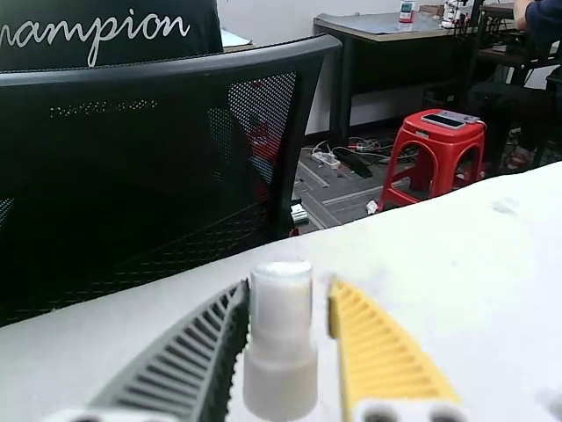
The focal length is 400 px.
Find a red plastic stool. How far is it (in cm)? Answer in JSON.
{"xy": [444, 144], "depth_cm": 143.1}
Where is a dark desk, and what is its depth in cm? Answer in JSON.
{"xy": [385, 26], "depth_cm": 176.4}
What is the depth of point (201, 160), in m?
0.487
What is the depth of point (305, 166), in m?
2.067
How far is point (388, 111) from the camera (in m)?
2.389
